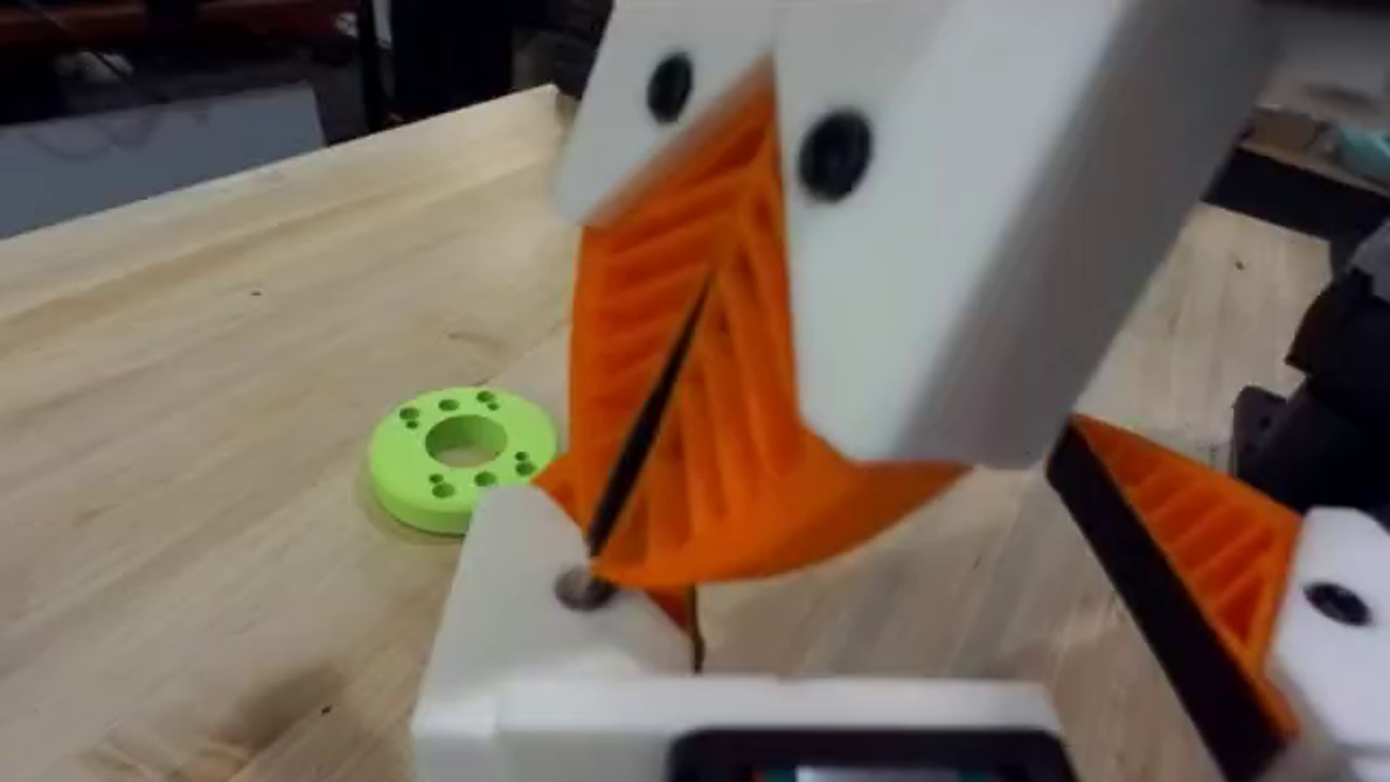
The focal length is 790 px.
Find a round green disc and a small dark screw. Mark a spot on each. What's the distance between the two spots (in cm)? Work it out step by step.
Round green disc: at (465, 442), depth ≈ 40.3 cm
Small dark screw: at (837, 148), depth ≈ 10.2 cm
Gap in the image plane ≈ 14.4 cm
Depth gap = 40.3 - 10.2 = 30.1 cm
Straight-line distance = √(gap in the image plane² + depth gap²) = √(14.4² + 30.1²) = 33.4 cm
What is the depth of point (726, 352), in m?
0.127
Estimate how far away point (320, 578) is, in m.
0.334
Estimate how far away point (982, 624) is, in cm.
36.3
